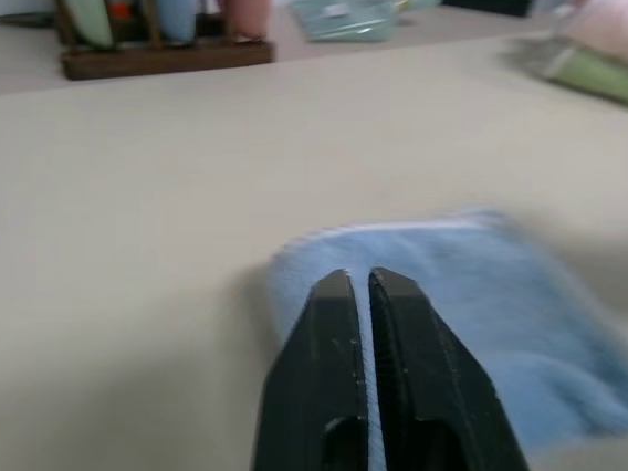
Seen from the camera, the surface at x=317, y=332 lies at a depth of 7.0 cm.
Seen from the camera, the surface at x=400, y=258 lies at a depth of 23.5 cm.
Seen from the camera, the surface at x=574, y=358 lies at a depth of 21.1 cm.
Seen from the camera, the surface at x=300, y=1 lies at a depth of 63.4 cm.
Seen from the camera, the surface at x=592, y=320 lies at a depth of 23.4 cm.
Seen from the camera, the surface at x=609, y=72 lies at a depth of 47.4 cm.
In this image, the depth of the surface at x=535, y=295 is roughly 24.2 cm.
